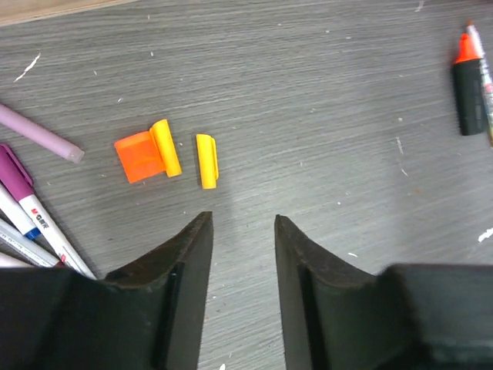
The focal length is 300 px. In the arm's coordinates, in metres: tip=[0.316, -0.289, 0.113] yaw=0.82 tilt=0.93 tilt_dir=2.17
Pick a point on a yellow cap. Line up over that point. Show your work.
Yellow cap: at (206, 142)
Going straight down, the gripper lands at: (209, 209)
Error right in the picture ≈ -0.006 m
Error up in the picture ≈ 0.050 m
Picture right, in the arm's axes = (cos(yaw), sin(yaw)) = (cos(0.82), sin(0.82)) = (0.682, 0.731)
Picture up, in the arm's axes = (-sin(yaw), cos(yaw)) = (-0.731, 0.682)
Move = error right × picture right + error up × picture up = -0.006 × (0.682, 0.731) + 0.050 × (-0.731, 0.682) = (-0.041, 0.030) m
Goal = tip + move = (0.316, -0.289) + (-0.041, 0.030) = (0.275, -0.259) m
Distance to move = √((-0.041)² + 0.030²) = 0.051 m
Lined up already (within 0.02 m)? 0.051 ≥ 0.02, so no
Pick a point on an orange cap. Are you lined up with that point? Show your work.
Orange cap: at (137, 150)
Going straight down, the gripper lands at: (209, 209)
Error right in the picture ≈ -0.054 m
Error up in the picture ≈ 0.042 m
Picture right, in the arm's axes = (cos(yaw), sin(yaw)) = (cos(0.82), sin(0.82)) = (0.682, 0.731)
Picture up, in the arm's axes = (-sin(yaw), cos(yaw)) = (-0.731, 0.682)
Move = error right × picture right + error up × picture up = -0.054 × (0.682, 0.731) + 0.042 × (-0.731, 0.682) = (-0.068, -0.011) m
Goal = tip + move = (0.316, -0.289) + (-0.068, -0.011) = (0.248, -0.300) m
Distance to move = √((-0.068)² + (-0.011)²) = 0.069 m
Lined up (within 0.02 m)? 0.069 ≥ 0.02, so no
